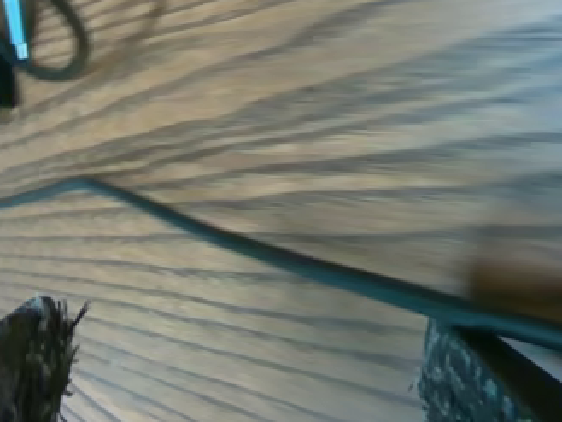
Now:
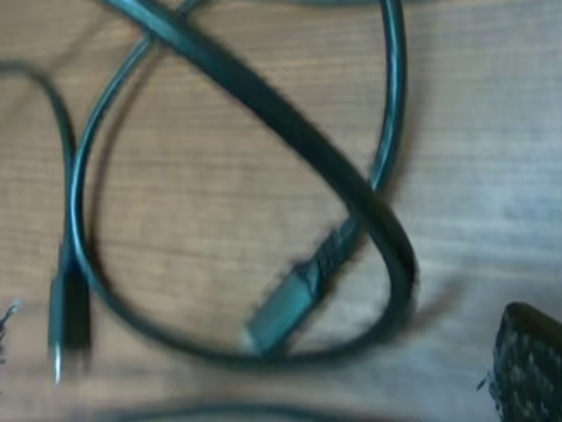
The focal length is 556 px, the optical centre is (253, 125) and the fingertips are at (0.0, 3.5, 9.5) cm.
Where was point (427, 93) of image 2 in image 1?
out of view
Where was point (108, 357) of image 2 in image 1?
[30, 103]
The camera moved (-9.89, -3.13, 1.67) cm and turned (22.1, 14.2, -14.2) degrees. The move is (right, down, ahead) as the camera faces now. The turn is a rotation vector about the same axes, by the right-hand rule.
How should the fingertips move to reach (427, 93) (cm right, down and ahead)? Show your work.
In image 1: out of view, so can't triangulate
Estimated depth ≈ 15.0 cm
Right of the camera = (x - centre x) × depth / focal length = (427 - 253) × 15.0 / 556 = 4.7 cm
Down from the camera = (y - centre y) × depth / focal length = (93 - 125) × 15.0 / 556 = -0.9 cm
From the fingertips = (right, down, depth) - fingertips = (4.7, -0.9, 15.0) - (0.0, 3.5, 9.5) = (4.7, -4.4, 5.5) cm
Would the fingertips close on that exact spot? no
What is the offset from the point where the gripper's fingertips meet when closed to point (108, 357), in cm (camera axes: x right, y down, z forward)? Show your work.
In image 1: (30, 103)
Lens distortion: small
Without the rotation = (30, 103) rotated by (-22.1, -14.2, 14.2) degrees = (-181, 251)
Parallax in x = -181 - 108 = -289 px
Pixels from centre = -181 - 253 = -434 px
Depth = (focal length × move right - pixels from centre × move ahead) / parallax = (556 × (-9.89) - (-434) × 1.67) / (-289) = (-5498.84 - (-724.78)) / (-289) = -4774.06 / (-289) = 16.5 cm
Right of the camera = (x - centre x) × depth / focal length = (108 - 253) × 16.5 / 556 = -4.3 cm
Down from the camera = (y - centre y) × depth / focal length = (357 - 125) × 16.5 / 556 = 6.9 cm
From the fingertips = (right, down, depth) - fingertips = (-4.3, 6.9, 16.5) - (0.0, 3.5, 9.5) = (-4.3, 3.4, 7.0) cm
Would the fingertips close on that exact spot? no
